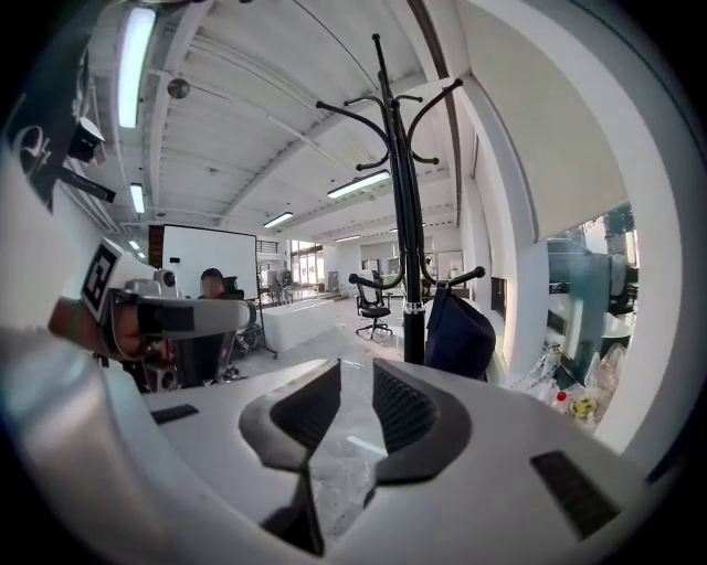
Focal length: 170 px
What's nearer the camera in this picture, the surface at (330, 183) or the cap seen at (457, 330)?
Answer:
cap seen at (457, 330)
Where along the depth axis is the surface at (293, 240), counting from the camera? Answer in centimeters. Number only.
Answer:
434
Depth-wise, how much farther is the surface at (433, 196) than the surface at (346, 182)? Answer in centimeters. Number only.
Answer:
52
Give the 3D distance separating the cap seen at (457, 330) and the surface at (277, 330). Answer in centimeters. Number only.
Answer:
244
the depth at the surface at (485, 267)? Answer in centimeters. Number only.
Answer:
213
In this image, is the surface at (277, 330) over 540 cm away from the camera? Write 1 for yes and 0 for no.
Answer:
0
